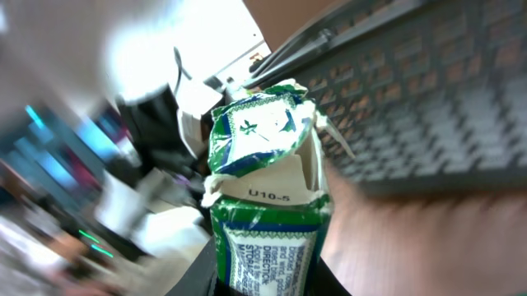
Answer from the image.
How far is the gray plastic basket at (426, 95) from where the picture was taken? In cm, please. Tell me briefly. Around 29.1 centimeters.
